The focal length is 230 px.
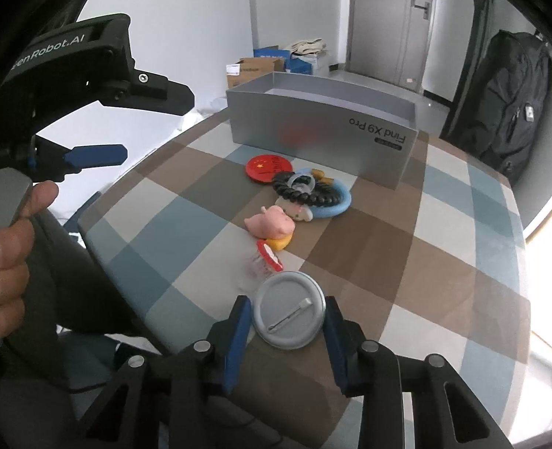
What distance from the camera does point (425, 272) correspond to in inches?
5.13

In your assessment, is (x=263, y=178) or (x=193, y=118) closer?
(x=263, y=178)

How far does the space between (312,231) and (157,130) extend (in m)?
1.039

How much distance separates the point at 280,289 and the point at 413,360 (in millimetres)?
73

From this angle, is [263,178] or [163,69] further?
[163,69]

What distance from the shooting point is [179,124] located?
0.973 m

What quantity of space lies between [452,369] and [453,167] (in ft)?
0.852

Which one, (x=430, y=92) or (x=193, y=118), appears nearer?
(x=193, y=118)

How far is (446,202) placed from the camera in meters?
0.173

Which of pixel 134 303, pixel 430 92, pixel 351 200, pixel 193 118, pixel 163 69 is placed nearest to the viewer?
pixel 134 303

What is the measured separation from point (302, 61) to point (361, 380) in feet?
5.029

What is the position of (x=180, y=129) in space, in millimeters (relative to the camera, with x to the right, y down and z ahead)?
(-465, -468, 977)

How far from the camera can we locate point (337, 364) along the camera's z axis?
0.233ft

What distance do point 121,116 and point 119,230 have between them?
873 mm

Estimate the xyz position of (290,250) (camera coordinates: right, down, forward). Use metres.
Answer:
(0.010, 0.017, 0.148)

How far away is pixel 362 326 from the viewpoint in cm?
11.2

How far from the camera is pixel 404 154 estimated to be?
157 millimetres

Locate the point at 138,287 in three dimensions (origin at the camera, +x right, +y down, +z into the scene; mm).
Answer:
(-96, 41, 132)

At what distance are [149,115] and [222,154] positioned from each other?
0.886m

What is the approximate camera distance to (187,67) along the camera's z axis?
0.827 meters

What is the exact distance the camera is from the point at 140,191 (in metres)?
0.198

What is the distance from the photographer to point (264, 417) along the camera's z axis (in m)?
0.082

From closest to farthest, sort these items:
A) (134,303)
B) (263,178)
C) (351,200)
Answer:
(134,303), (351,200), (263,178)
